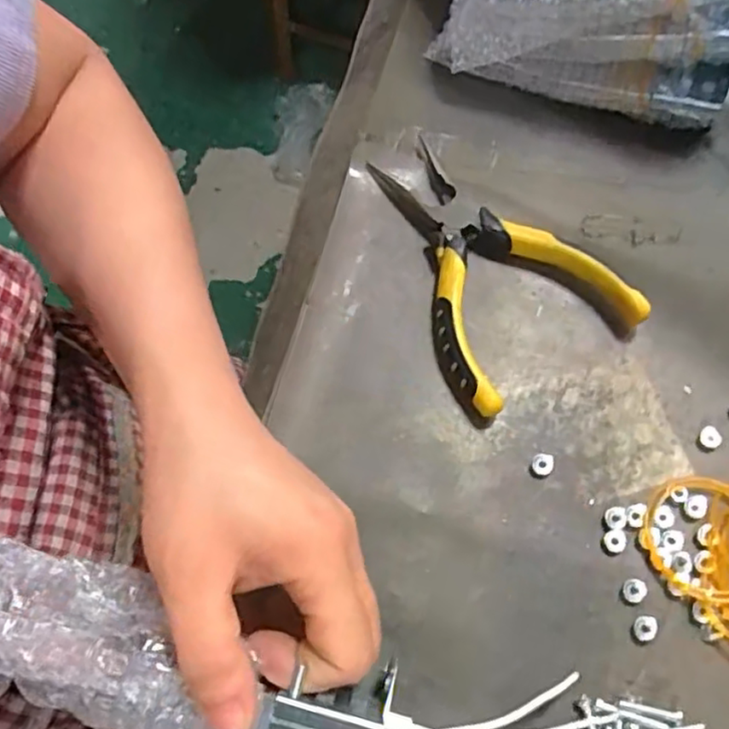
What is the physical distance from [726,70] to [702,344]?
0.146 metres

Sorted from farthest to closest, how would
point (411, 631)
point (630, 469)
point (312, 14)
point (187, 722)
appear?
point (312, 14) > point (630, 469) > point (411, 631) > point (187, 722)

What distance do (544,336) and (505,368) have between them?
27 millimetres

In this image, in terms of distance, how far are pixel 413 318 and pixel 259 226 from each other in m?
0.987

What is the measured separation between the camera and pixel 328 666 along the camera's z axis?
21.3cm

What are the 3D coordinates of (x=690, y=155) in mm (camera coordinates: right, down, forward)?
(183, -118, 370)

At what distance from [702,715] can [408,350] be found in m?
0.196

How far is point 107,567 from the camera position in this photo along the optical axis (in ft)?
0.794

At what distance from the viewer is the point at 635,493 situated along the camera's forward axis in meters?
0.294

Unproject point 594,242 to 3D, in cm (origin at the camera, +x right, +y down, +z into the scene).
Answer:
(11.7, -6.2, 33.2)

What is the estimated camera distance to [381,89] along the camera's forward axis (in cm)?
39.6

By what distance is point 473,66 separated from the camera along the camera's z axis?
363 mm

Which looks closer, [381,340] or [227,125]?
[381,340]

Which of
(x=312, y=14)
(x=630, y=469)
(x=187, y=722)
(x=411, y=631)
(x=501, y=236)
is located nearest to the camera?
(x=187, y=722)

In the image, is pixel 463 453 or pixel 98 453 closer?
pixel 463 453

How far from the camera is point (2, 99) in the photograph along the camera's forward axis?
0.252m

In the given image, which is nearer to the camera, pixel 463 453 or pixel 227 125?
pixel 463 453

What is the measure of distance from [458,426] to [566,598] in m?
0.086

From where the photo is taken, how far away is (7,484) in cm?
27.0

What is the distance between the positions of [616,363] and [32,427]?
272 millimetres

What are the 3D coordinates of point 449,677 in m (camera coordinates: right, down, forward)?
(0.035, 0.129, 0.267)

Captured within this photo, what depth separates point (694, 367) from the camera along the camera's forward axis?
1.034 feet

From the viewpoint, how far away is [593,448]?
11.90 inches
